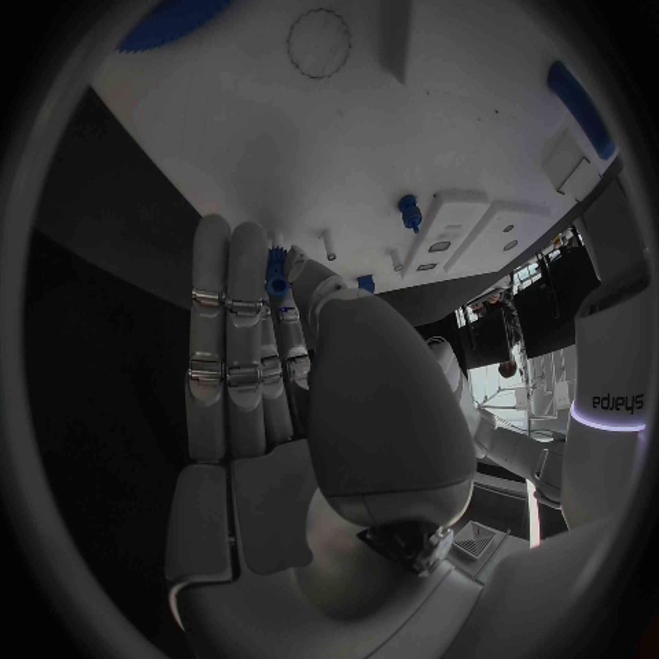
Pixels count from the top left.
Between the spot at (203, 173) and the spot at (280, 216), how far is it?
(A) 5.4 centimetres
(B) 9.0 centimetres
A
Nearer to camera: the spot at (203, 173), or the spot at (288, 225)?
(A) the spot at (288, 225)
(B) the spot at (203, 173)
B
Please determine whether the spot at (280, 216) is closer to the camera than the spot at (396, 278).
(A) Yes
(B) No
A
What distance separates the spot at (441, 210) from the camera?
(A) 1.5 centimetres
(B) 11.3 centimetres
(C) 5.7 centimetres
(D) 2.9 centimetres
B
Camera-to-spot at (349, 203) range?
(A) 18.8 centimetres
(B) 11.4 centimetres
B
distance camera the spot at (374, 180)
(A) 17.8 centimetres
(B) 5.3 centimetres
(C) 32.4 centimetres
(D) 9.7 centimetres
D
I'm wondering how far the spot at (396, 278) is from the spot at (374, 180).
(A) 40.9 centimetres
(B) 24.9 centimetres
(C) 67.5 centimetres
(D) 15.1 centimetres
D
